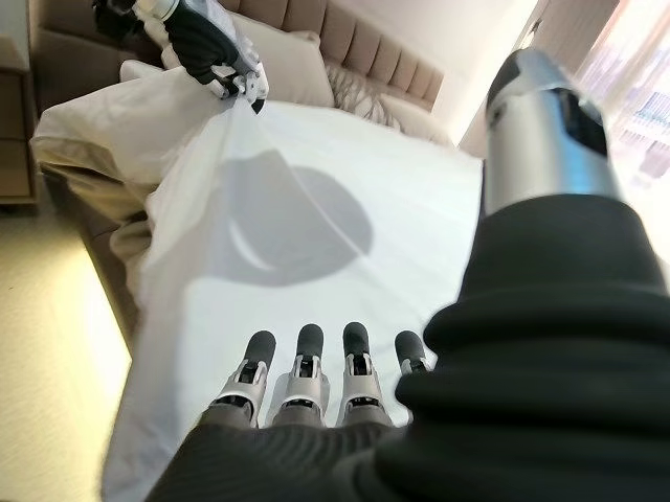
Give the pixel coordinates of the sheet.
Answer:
[345,241]

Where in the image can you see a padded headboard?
(366,53)

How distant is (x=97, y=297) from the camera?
631 mm

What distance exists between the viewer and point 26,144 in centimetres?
70.1
